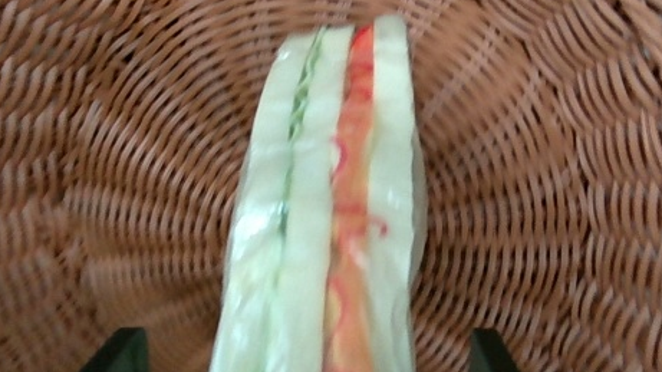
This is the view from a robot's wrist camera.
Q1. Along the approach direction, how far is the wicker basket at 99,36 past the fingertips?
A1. The wicker basket at 99,36: 6.9 centimeters.

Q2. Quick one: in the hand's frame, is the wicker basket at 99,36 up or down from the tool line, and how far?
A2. It's 9.0 centimeters up.

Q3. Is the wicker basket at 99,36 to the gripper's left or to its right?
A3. Looks like left.

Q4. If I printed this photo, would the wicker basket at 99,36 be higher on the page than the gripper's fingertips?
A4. Yes.

